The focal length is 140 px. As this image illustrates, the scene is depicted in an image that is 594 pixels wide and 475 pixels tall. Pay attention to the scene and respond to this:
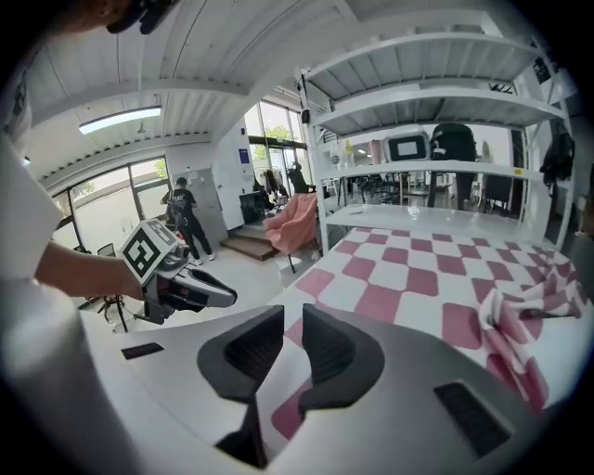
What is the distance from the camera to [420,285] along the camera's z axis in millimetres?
204

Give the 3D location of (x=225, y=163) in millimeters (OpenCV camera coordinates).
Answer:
(-1877, -1909, 3344)

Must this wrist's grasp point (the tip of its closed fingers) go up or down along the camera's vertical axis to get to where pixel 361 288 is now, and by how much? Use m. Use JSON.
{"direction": "down", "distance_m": 0.051}

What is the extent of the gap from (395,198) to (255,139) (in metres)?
4.60

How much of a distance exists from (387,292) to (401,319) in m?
0.06

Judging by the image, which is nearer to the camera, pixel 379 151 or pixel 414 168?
pixel 414 168

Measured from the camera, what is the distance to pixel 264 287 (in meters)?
1.49

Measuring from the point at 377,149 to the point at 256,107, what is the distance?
5.37m

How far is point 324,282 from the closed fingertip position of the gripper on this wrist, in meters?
0.20

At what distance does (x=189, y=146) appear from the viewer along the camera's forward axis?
2.61m

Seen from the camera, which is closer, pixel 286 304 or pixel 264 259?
pixel 286 304

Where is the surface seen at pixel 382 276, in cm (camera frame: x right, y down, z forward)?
(18.4, 8.9, 25.8)

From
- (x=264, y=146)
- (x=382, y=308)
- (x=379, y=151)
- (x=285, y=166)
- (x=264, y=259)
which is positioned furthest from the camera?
(x=285, y=166)

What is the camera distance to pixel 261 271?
1.81 meters

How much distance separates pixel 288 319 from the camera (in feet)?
0.69

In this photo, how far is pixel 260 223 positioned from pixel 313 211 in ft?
7.17

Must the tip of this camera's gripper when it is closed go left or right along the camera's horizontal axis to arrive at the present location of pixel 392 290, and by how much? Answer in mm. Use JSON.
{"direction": "right", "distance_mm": 186}

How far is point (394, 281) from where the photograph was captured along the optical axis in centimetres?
23.5

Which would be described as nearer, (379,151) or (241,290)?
(379,151)

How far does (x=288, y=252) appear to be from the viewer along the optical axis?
1668 mm

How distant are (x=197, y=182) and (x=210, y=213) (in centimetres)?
77.7

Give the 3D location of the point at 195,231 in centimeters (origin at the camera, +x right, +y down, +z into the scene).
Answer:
(-182.8, -4.8, 227.9)

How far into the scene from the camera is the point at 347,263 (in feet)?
1.08

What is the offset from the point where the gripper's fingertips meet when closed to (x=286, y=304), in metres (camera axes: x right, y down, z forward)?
(-0.008, 0.078, 0.137)

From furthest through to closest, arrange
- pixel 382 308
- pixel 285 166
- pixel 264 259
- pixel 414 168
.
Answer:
pixel 285 166
pixel 264 259
pixel 414 168
pixel 382 308

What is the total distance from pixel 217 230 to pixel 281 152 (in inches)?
154.90

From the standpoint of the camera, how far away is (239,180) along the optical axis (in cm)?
372.7
